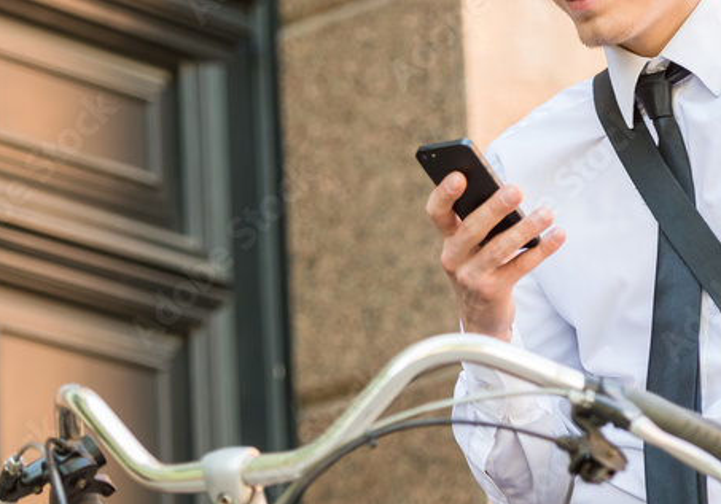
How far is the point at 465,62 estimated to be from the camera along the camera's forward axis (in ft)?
17.0

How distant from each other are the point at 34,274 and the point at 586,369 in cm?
226

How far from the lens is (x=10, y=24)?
203 inches

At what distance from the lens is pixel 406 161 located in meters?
5.26

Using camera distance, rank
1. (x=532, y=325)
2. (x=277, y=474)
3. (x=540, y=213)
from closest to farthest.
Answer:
(x=277, y=474), (x=540, y=213), (x=532, y=325)

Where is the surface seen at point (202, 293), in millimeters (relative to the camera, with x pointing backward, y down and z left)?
(-5384, 108, 413)

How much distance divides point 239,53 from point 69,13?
0.59 m

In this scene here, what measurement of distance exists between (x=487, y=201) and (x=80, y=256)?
8.49ft

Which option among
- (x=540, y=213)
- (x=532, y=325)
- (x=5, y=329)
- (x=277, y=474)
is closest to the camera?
(x=277, y=474)

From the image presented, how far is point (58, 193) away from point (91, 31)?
466 mm

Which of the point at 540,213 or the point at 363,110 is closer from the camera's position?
the point at 540,213

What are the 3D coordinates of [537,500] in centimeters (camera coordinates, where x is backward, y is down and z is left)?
(-307, 37, -26)

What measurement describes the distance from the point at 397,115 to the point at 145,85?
679 millimetres

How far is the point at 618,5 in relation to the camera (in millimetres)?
2989

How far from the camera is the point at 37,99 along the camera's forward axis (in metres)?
5.15

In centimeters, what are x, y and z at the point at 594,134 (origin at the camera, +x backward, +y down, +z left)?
(-319, -18, -36)

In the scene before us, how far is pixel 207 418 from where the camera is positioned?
532 cm

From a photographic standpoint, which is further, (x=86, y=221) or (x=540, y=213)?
(x=86, y=221)

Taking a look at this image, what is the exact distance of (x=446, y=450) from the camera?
4.98 m

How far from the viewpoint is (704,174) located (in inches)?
118

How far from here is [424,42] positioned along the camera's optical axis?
5299mm

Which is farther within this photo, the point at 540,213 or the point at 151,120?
the point at 151,120

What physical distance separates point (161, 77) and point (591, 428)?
3.55 metres
